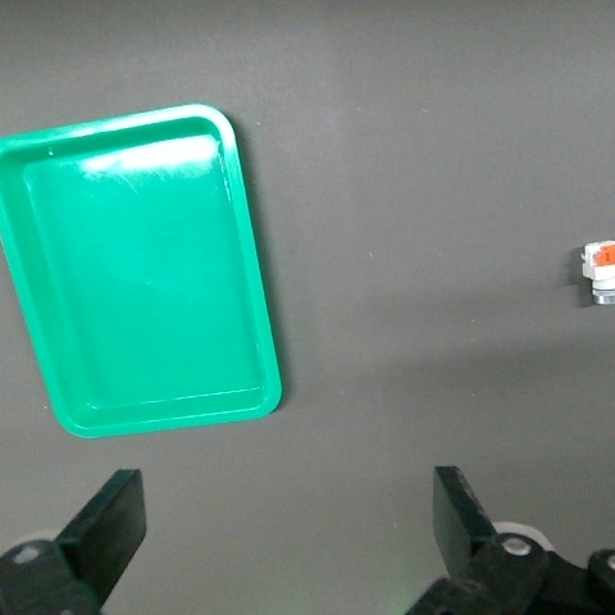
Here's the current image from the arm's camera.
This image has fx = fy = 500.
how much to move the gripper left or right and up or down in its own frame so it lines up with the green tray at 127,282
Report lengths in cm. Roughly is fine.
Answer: left by 21 cm, up by 6 cm
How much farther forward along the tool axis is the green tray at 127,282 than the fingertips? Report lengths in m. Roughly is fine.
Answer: 0.39 m
